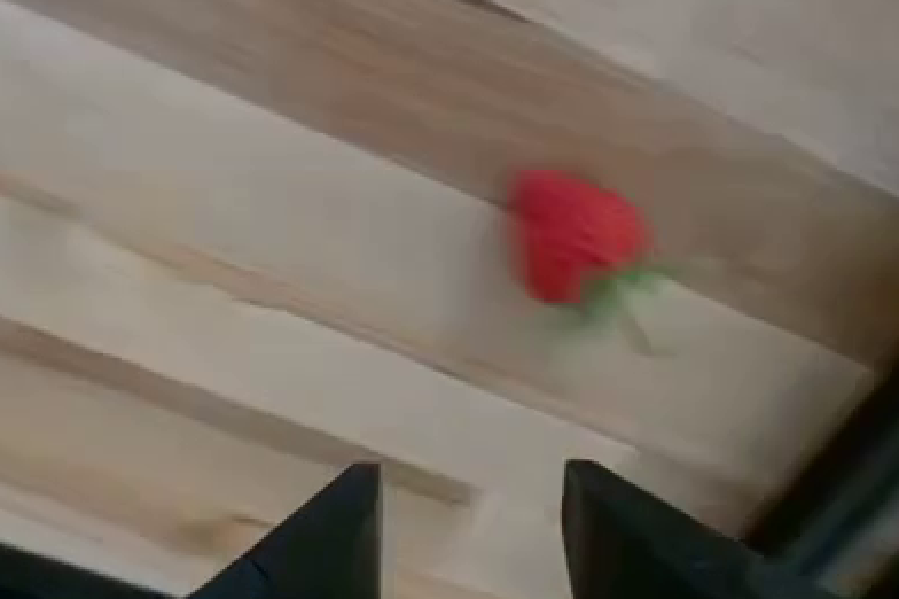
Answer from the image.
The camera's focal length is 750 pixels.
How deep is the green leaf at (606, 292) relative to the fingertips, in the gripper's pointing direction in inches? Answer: The axial distance from the jaws to the green leaf at (606, 292) is 4.1 in.
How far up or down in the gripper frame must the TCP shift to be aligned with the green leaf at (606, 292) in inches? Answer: The gripper-frame vertical offset from the gripper line to the green leaf at (606, 292) comes out to 0.1 in up.
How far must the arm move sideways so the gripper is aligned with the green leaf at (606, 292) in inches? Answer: For the fingers to line up with the green leaf at (606, 292), the hand should shift 1.7 in to the right.
